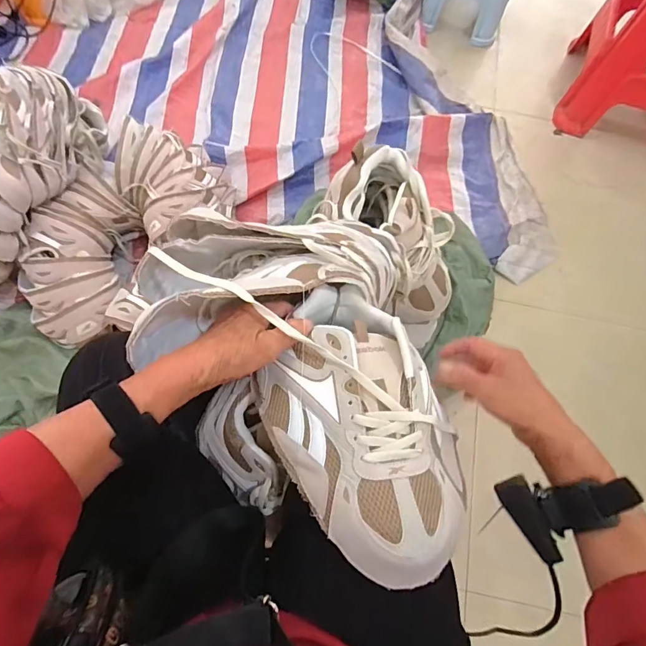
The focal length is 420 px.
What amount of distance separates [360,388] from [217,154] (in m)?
0.851

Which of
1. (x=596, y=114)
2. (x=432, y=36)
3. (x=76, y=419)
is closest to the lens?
(x=76, y=419)

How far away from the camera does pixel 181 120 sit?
1140 mm

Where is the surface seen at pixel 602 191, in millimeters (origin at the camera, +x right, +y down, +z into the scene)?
(771, -359, 1217)

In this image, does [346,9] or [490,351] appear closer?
[490,351]

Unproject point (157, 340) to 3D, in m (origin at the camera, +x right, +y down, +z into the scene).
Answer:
(-0.162, 0.018, 0.401)

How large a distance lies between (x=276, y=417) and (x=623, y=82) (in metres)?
1.280

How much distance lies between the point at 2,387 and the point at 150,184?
502 mm

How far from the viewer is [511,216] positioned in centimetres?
106.7

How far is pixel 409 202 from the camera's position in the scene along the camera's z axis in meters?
0.520

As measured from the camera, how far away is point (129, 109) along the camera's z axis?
1.174 m

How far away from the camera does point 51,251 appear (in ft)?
2.519

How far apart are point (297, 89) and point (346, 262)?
99.5 cm

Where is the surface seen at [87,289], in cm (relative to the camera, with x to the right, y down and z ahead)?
(-45.0, -6.3, 78.4)

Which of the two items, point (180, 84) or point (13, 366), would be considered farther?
point (180, 84)

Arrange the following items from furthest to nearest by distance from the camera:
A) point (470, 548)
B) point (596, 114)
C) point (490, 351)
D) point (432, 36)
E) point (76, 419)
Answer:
1. point (432, 36)
2. point (596, 114)
3. point (470, 548)
4. point (490, 351)
5. point (76, 419)

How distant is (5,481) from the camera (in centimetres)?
24.7

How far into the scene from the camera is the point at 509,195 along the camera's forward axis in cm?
110.2

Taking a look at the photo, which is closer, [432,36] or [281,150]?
[281,150]

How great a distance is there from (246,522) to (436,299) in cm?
41.7

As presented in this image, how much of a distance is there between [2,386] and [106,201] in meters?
0.427

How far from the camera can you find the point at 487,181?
1.123 metres

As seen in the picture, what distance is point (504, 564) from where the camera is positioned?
728mm
